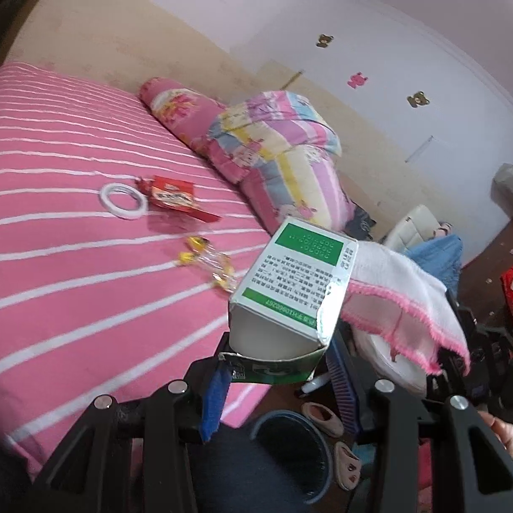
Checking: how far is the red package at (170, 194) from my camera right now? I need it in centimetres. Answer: 54.9 centimetres
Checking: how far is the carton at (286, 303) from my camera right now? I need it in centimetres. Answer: 9.6 centimetres
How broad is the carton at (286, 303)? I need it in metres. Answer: 0.039 metres
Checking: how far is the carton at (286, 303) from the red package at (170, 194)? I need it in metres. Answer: 0.561 metres
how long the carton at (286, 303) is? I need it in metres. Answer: 0.078 metres
